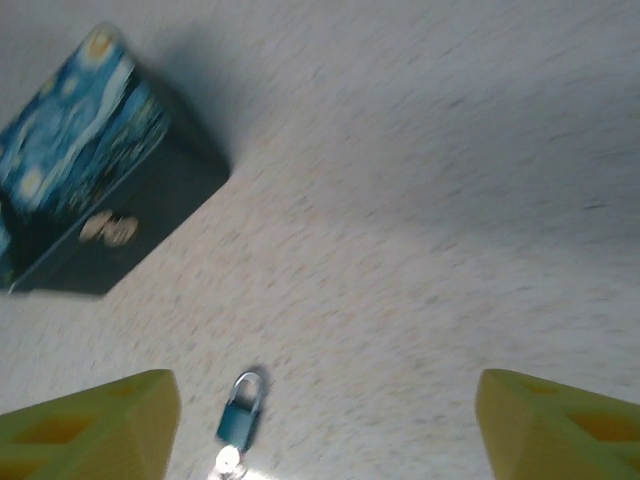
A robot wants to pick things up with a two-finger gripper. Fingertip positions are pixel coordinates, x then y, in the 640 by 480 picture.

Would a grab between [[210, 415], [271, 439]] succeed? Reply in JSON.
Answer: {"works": true}

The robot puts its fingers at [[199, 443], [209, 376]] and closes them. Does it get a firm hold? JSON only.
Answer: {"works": false, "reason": "misses"}

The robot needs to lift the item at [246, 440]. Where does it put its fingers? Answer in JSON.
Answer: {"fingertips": [[198, 411], [286, 439]]}

